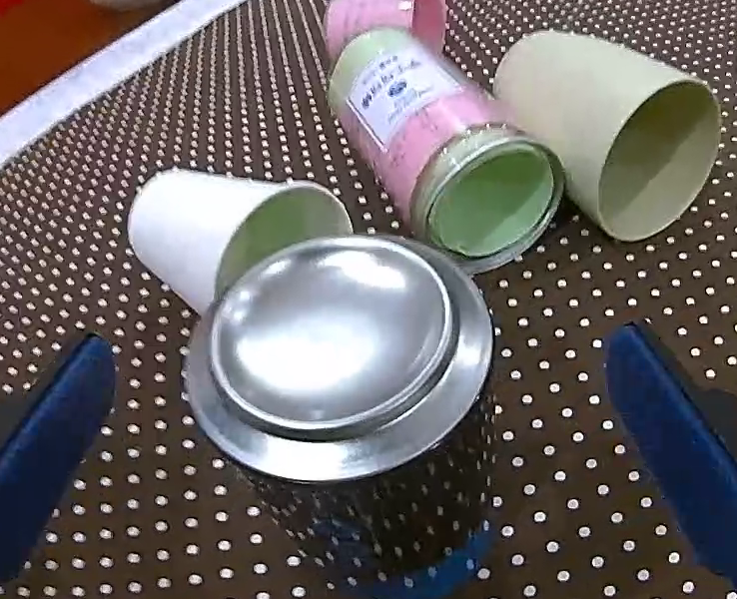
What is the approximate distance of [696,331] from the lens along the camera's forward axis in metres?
0.23

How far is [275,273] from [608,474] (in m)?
0.14

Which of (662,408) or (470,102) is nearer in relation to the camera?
(662,408)

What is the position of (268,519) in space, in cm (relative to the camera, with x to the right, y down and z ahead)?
(-3.4, 7.9, 20.8)

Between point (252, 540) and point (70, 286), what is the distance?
17.9 centimetres

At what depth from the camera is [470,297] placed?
12.4 centimetres

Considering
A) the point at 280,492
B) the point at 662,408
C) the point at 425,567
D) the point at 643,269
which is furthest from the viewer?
the point at 643,269

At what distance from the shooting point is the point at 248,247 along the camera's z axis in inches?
8.75

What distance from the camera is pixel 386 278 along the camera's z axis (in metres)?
0.13

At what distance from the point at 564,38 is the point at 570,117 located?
59 mm

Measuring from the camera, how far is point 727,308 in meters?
0.23

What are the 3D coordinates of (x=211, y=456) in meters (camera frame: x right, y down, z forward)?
(-0.059, 0.063, 0.229)

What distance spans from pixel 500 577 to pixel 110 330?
20.2cm

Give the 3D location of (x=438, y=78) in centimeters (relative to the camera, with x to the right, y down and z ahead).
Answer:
(3.2, -9.7, 26.1)

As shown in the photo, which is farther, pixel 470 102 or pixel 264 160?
pixel 264 160

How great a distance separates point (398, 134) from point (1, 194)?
303 mm

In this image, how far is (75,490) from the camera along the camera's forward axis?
220 mm

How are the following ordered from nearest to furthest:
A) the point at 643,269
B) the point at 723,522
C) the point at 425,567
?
1. the point at 723,522
2. the point at 425,567
3. the point at 643,269

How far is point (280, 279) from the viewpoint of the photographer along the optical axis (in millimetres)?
131

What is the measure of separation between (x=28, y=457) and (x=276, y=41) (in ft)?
1.48

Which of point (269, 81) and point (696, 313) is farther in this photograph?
point (269, 81)

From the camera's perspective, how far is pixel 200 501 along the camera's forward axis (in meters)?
0.21

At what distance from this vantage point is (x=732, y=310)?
0.23 metres
